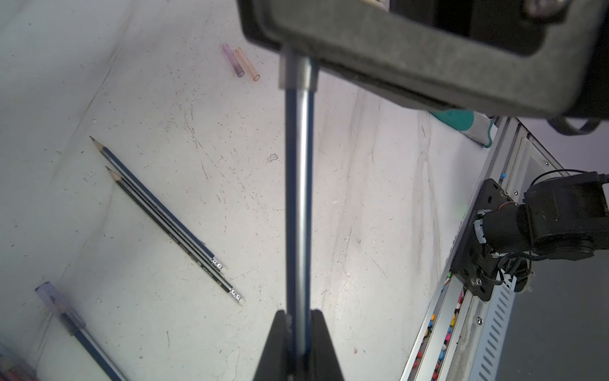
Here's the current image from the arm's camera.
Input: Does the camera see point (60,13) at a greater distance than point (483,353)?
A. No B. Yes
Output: A.
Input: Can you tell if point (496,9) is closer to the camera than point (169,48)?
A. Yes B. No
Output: A.
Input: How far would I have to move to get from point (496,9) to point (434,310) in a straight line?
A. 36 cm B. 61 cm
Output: A.
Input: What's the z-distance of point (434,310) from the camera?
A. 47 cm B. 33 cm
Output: B.
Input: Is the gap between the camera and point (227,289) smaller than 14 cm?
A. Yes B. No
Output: B.
